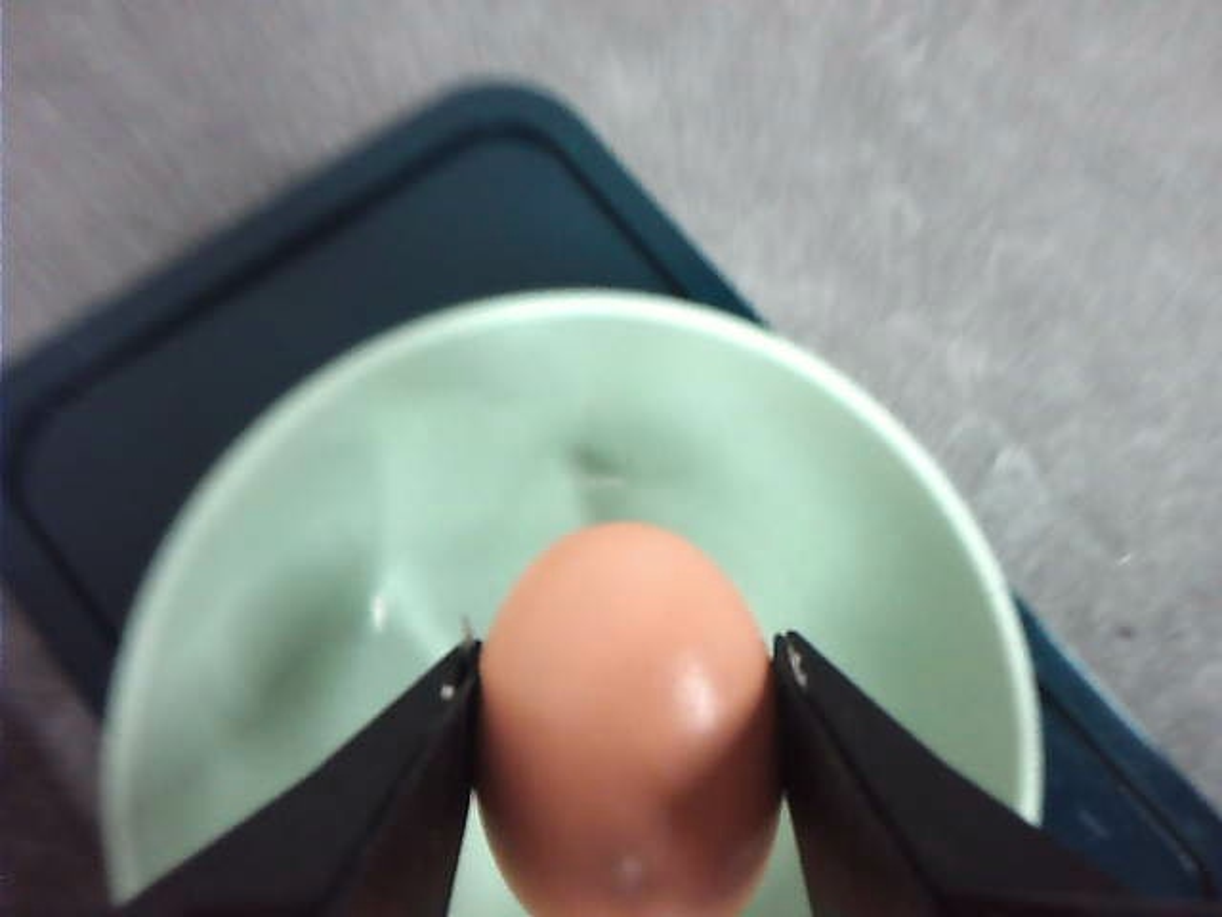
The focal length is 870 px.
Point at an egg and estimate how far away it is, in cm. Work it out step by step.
Position in the image: (631, 782)
Edges: (480, 719), (774, 719)
Apparent span = 774 − 480 = 294 px
Real span ≈ 3.7 cm
Distance from the camera = focal length × real span / apparent span = 870 × 3.7 / 294 = 10.9 cm
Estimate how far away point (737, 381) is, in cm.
15.1
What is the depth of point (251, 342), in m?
0.20
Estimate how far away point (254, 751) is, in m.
0.14
